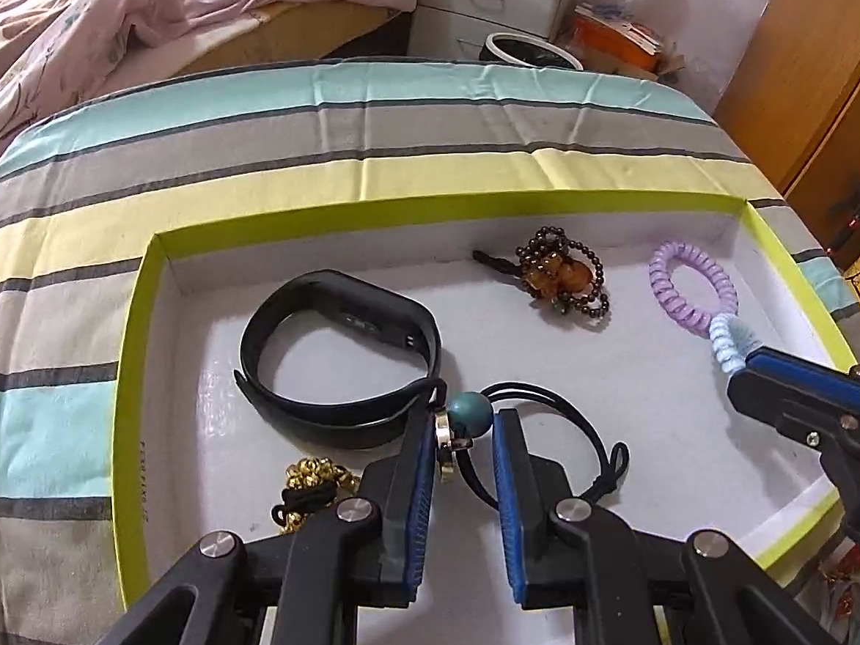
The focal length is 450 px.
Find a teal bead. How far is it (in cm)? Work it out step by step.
Location: (469, 413)
Edges: (460, 393), (482, 435)
Apparent size = √((482 - 460)² + (435 - 393)²) = 47 px
Physical size ≈ 1.3 cm
Distance = focal length × physical size / apparent size = 450 × 1.3 / 47 = 12.4 cm
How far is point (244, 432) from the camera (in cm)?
12.5
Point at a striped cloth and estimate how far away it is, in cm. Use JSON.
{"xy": [192, 165], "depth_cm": 19.2}
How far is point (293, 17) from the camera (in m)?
0.701
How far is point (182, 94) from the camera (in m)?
0.224
